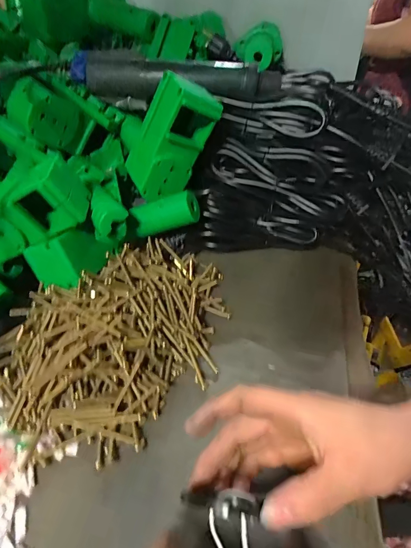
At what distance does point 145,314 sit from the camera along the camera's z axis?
1.085 feet

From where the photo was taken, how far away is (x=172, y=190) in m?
0.387

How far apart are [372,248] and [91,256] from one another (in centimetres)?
33.0

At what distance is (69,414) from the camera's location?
0.289m

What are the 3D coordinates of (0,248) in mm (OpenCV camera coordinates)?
(-194, -24, 344)

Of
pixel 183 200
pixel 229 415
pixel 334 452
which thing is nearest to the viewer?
pixel 334 452

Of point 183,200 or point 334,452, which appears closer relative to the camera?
point 334,452

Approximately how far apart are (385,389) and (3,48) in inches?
48.12

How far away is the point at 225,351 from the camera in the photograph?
1.101ft

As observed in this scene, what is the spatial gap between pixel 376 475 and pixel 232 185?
0.981 feet

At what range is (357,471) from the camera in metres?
0.196

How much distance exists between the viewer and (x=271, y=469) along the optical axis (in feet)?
0.831

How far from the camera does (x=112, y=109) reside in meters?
0.411

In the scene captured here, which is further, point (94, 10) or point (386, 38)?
point (386, 38)

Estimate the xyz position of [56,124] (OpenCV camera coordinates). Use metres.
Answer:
(-0.164, -0.164, 0.399)

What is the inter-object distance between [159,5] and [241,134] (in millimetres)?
614

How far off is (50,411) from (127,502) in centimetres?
9.4

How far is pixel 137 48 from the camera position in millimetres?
483

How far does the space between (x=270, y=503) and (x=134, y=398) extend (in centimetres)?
14.3

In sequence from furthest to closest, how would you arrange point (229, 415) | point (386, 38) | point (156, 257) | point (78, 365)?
1. point (386, 38)
2. point (156, 257)
3. point (78, 365)
4. point (229, 415)

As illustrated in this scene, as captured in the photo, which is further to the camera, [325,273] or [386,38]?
[386,38]

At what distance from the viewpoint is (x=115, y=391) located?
12.07 inches

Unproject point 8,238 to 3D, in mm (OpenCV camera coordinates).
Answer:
(-183, -33, 337)
